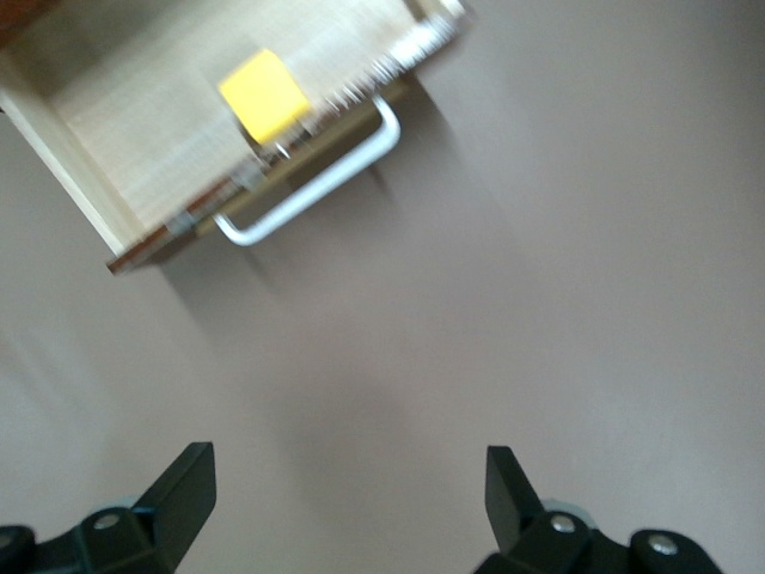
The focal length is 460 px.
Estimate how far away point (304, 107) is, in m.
0.34
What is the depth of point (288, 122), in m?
0.34
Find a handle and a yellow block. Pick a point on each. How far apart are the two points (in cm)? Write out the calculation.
Handle: pixel (384, 140), depth ≈ 35.9 cm
Yellow block: pixel (261, 90), depth ≈ 33.7 cm
Offset in the image plane ≈ 9.5 cm
Depth offset = 35.9 - 33.7 = 2.2 cm
Total distance = √(offset in the image plane² + depth offset²) = √(9.5² + 2.2²) = 9.8 cm
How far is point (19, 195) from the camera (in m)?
0.53
